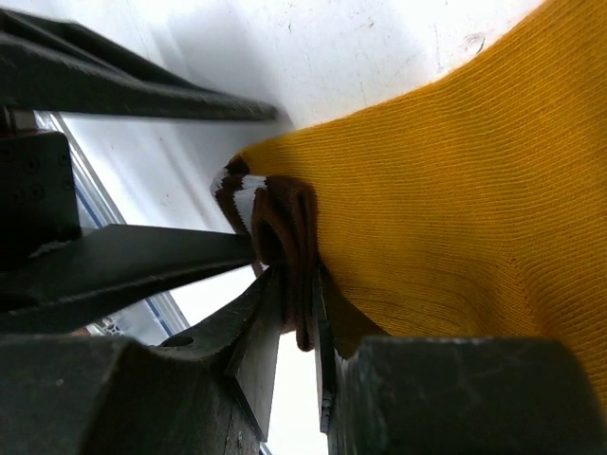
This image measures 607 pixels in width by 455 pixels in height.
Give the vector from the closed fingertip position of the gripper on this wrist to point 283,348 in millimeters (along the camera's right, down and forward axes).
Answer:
(-11, 55, 72)

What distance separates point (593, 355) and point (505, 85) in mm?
63

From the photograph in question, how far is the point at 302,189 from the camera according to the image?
12.4cm

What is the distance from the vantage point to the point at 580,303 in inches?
3.22

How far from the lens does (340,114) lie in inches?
4.11

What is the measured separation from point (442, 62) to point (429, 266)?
57 mm

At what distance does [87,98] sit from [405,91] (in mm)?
78

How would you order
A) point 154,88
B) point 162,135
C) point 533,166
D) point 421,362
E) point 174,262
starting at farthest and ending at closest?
1. point 162,135
2. point 174,262
3. point 154,88
4. point 533,166
5. point 421,362

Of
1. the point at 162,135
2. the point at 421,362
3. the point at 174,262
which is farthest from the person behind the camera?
the point at 162,135

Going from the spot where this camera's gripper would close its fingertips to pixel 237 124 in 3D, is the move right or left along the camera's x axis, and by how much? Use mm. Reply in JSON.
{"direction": "left", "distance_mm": 23}

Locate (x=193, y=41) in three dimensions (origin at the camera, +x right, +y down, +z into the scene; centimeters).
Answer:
(-4.3, -6.7, 13.4)

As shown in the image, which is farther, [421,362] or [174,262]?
[174,262]

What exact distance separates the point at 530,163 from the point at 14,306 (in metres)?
0.133

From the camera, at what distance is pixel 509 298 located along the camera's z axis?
0.314ft

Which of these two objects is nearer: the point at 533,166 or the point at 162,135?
the point at 533,166

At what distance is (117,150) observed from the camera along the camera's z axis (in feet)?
0.817

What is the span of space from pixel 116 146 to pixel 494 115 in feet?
0.783

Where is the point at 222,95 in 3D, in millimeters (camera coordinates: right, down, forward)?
(-27, -39, 111)

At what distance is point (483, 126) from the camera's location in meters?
0.080

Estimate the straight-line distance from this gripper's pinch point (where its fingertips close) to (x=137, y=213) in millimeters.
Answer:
193

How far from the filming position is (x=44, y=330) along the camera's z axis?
0.347ft

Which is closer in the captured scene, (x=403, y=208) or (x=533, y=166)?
(x=533, y=166)

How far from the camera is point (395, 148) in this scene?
3.86 inches

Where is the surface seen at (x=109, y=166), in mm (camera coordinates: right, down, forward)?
(-151, -44, 276)

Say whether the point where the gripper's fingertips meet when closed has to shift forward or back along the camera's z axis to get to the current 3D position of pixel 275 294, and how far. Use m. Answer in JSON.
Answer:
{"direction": "back", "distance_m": 0.029}

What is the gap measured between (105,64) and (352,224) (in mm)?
97

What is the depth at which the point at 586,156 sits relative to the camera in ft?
0.227
